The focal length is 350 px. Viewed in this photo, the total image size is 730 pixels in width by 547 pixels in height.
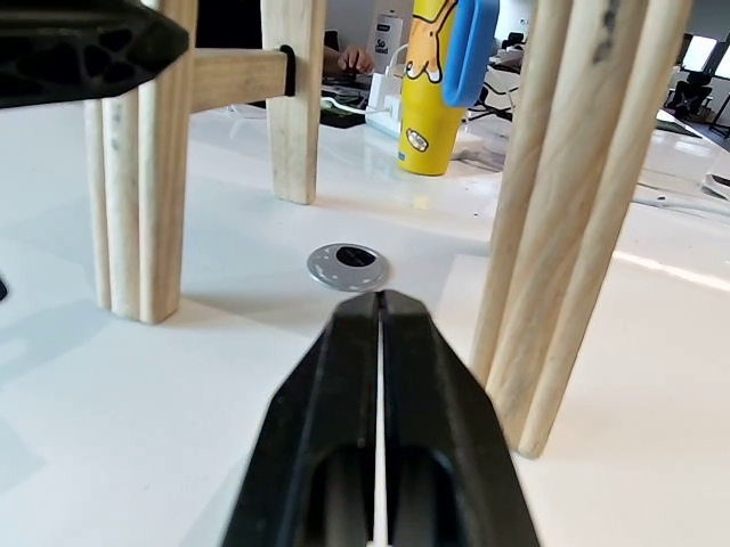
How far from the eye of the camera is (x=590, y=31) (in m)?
0.090

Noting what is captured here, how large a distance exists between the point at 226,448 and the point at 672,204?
1.897ft

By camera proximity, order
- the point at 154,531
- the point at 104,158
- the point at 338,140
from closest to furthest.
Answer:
the point at 154,531, the point at 104,158, the point at 338,140

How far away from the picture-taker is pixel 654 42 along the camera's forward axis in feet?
0.283

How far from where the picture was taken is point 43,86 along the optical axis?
9.1 cm

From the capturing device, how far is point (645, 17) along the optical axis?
8.6 cm

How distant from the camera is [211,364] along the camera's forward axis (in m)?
0.166

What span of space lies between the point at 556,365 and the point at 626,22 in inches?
4.13

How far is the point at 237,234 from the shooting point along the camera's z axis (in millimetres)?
265

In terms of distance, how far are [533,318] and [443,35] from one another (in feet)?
1.167

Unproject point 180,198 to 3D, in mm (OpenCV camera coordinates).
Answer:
(-89, -43, 164)

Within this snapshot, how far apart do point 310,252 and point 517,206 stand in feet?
0.562

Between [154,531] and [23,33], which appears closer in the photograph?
[23,33]

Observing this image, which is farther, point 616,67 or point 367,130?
point 367,130

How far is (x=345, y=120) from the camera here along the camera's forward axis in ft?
2.043

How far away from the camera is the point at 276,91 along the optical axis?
236 mm

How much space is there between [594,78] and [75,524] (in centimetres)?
20.4

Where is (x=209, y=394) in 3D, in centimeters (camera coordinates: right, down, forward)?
(-7.1, 4.6, 15.2)

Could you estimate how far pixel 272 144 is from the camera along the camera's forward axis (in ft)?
0.958

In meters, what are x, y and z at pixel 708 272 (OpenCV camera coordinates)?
(0.304, -0.016, 0.307)

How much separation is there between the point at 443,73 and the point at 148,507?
16.81 inches

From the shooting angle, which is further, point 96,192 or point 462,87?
point 462,87

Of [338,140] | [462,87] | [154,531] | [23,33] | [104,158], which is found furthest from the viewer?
[338,140]
